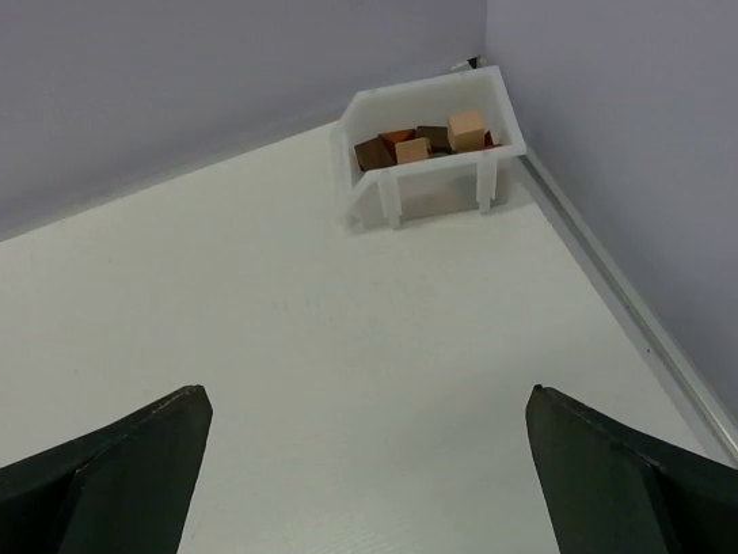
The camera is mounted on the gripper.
If a tool must reach the metal strip at (641,326) from the side not facing the wood blocks at (423,140), is that right or left, from the camera's view? Answer: right
From the camera's view, which way, right or left, would the gripper need to slide to meet the wood blocks at (423,140)? Answer: right
